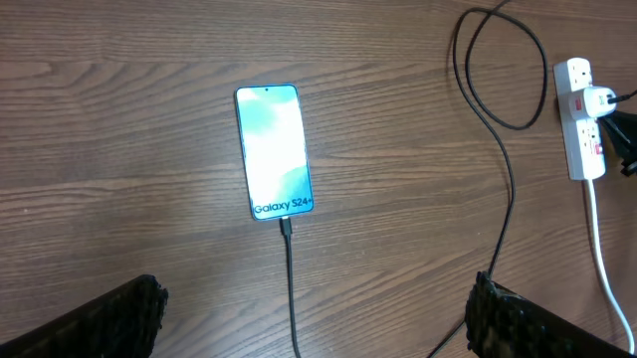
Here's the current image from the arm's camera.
How far from the camera would you say the spot at pixel (450, 97) is? Report lengths in millimetres. Digits only. 483
How far from the camera would you say the spot at pixel (296, 173) is? Report lengths in millimetres. Digits only. 392
How far from the camera would you say the spot at pixel (494, 190) is? Report lengths in millimetres. Digits only. 504
How far from the camera would you say the spot at pixel (467, 81) is? Report lengths in millimetres. Digits only. 495
How far from the camera would you say the spot at pixel (568, 288) is? Report lengths in millimetres. Digits only. 549
How far from the camera would you say the spot at pixel (239, 70) is? Report lengths in millimetres. Digits only. 384
Can you tell how far the spot at pixel (454, 316) is from the camera? Report lengths in millimetres. Digits only. 469
